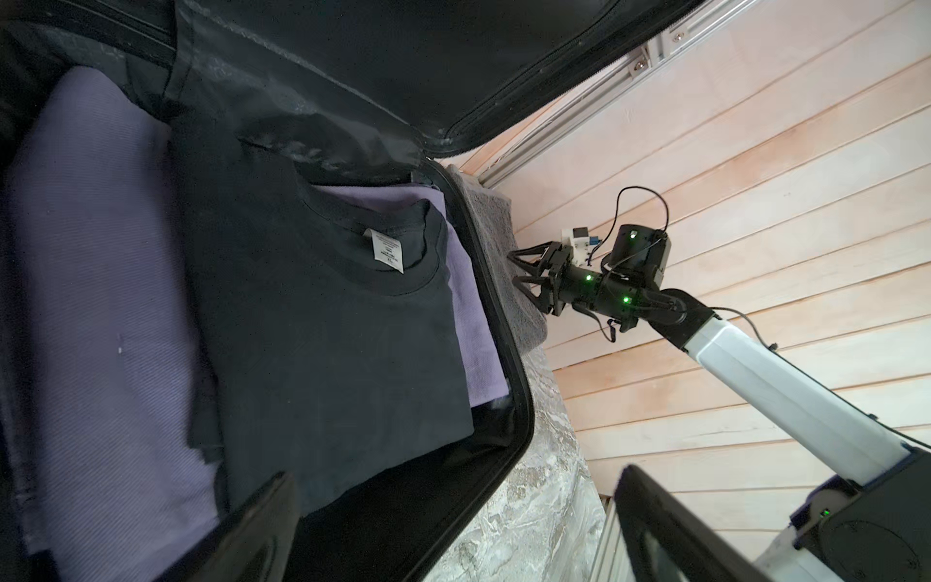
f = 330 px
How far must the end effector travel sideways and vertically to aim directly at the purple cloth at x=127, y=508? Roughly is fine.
left by 13 cm, down by 4 cm

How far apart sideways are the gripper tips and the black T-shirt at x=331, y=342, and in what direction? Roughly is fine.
left by 8 cm

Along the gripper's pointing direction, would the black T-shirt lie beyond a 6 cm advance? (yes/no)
yes

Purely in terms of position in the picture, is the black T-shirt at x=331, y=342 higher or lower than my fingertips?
higher

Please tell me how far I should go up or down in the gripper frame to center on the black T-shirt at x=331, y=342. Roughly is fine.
down by 4 cm

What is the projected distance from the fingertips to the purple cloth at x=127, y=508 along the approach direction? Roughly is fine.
2 cm

